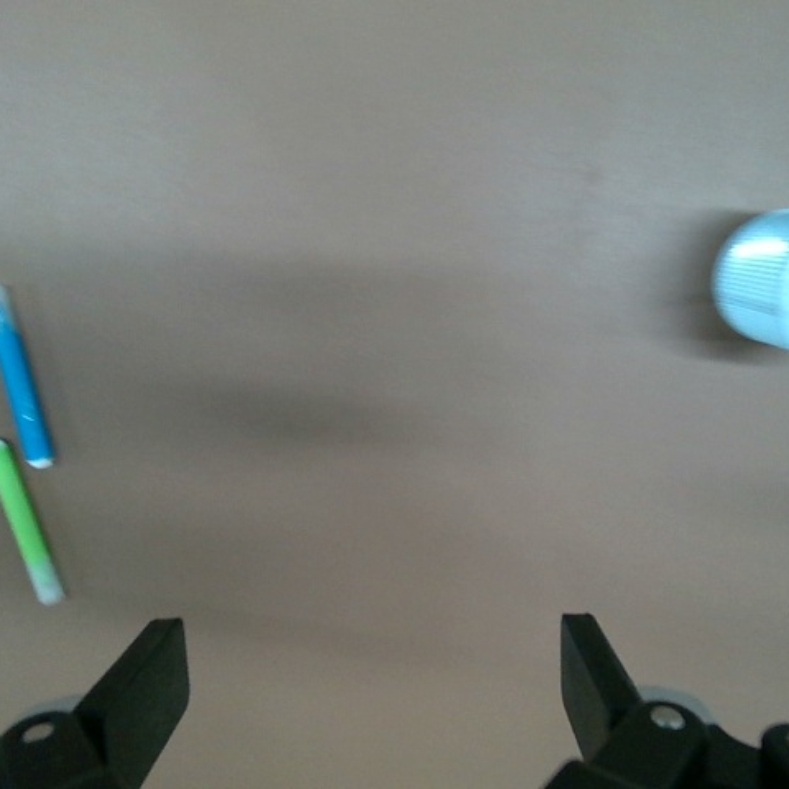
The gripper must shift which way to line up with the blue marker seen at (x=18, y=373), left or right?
left
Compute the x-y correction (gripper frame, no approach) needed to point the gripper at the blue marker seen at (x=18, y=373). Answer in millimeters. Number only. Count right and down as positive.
[-265, -43]
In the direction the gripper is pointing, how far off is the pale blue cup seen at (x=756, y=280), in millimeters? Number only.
182
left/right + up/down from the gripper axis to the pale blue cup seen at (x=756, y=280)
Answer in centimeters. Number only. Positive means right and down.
[19, -10]
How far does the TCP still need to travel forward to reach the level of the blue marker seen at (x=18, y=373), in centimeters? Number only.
29
